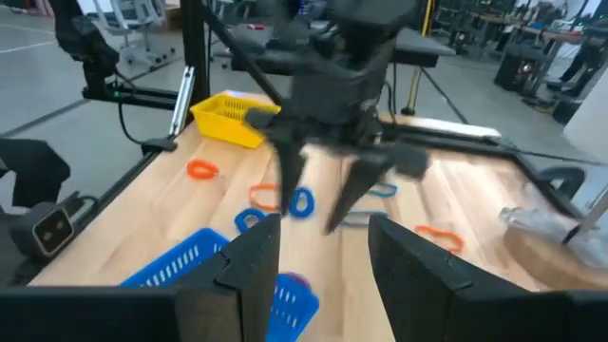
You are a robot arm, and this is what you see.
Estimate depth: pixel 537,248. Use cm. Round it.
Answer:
41 cm
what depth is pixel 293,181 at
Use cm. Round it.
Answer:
31 cm
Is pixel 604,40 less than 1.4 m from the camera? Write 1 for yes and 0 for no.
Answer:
0
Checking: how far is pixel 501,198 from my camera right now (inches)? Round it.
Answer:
22 in
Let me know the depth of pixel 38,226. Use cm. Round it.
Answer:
33 cm
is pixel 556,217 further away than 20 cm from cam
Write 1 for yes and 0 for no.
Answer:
1
